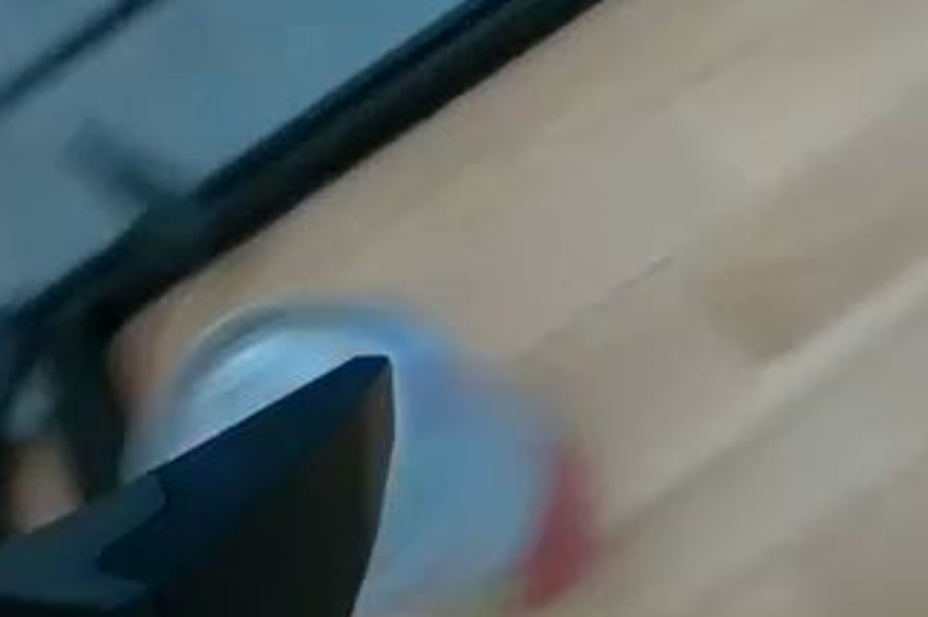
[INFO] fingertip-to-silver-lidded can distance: 8.5 cm.
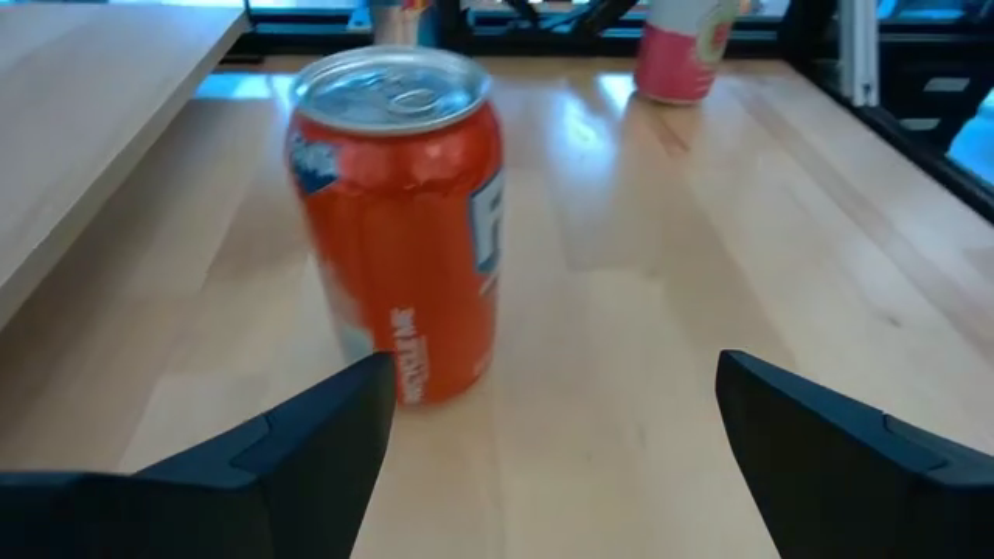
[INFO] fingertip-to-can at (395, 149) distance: 6.9 cm.
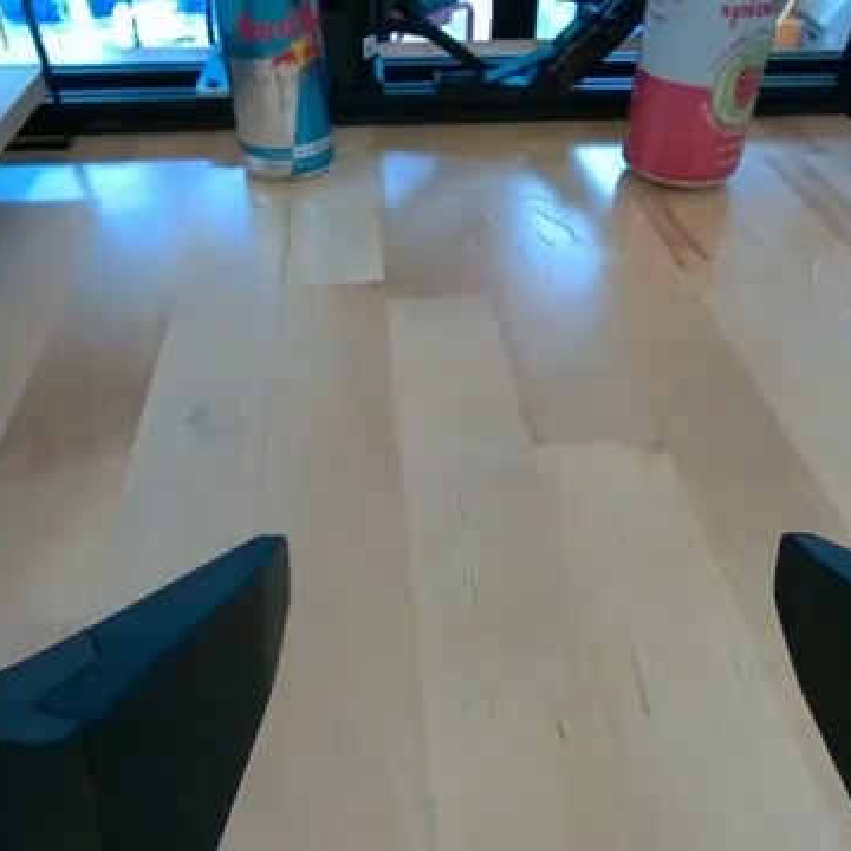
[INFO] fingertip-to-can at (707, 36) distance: 35.1 cm.
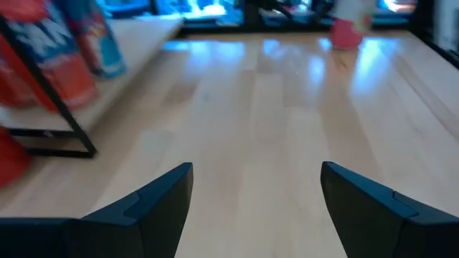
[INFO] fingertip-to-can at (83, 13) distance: 28.8 cm.
